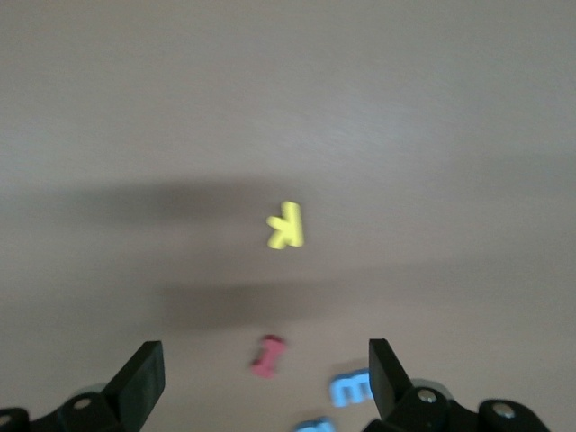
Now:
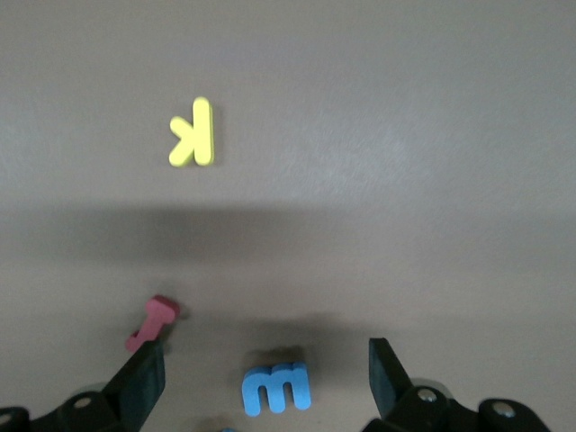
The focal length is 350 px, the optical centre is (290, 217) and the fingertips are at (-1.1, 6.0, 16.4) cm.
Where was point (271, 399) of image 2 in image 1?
[351, 394]
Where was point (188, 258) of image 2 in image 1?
[289, 309]
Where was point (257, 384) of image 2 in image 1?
[341, 386]
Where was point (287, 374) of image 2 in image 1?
[361, 377]
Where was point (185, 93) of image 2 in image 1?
[275, 198]
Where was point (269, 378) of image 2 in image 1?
[349, 381]
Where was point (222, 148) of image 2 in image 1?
[307, 234]
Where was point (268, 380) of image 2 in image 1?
[348, 382]
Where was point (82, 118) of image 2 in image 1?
[203, 222]
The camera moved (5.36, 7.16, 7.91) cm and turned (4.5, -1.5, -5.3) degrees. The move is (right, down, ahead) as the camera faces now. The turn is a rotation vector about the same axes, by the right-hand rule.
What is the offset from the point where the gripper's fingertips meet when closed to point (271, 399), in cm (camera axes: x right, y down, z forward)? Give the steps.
In image 1: (351, 394)
Lens distortion: small
Without the rotation = (351, 394) rotated by (-4.5, 1.5, 5.3) degrees = (345, 437)
Disparity in x = 345 - 271 = 74 px
Pixels from centre = 345 - 290 = 55 px
Depth = (focal length * move right - pixels from centre * move ahead) / disparity = (350 * 5.36 - 55 * 7.91) / 74 = (1876 - 435.05) / 74 = 1440.95 / 74 = 19.5 cm
Right of the camera = (x - centre x) * depth / focal length = (271 - 290) * 19.5 / 350 = -1.1 cm
Down from the camera = (y - centre y) * depth / focal length = (399 - 217) * 19.5 / 350 = 10.1 cm
From the fingertips = (right, down, depth) - fingertips = (-1.1, 10.1, 19.5) - (-1.1, 6.0, 16.4) = (0.0, 4.1, 3.1) cm
Is that point where the fingertips would close? no
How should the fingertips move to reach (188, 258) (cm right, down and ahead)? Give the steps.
In image 1: (289, 309)
Lens distortion: small
Without the rotation = (289, 309) rotated by (-4.5, 1.5, 5.3) degrees = (288, 339)
Disparity in x = 288 - 188 = 100 px
Pixels from centre = 288 - 290 = -2 px
Depth = (focal length * move right - pixels from centre * move ahead) / disparity = (350 * 5.36 - (-2) * 7.91) / 100 = (1876 - (-15.82)) / 100 = 1891.82 / 100 = 18.9 cm
Right of the camera = (x - centre x) * depth / focal length = (188 - 290) * 18.9 / 350 = -5.5 cm
Down from the camera = (y - centre y) * depth / focal length = (258 - 217) * 18.9 / 350 = 2.2 cm
From the fingertips = (right, down, depth) - fingertips = (-5.5, 2.2, 18.9) - (-1.1, 6.0, 16.4) = (-4.4, -3.8, 2.5) cm
Is that point where the fingertips would close? no
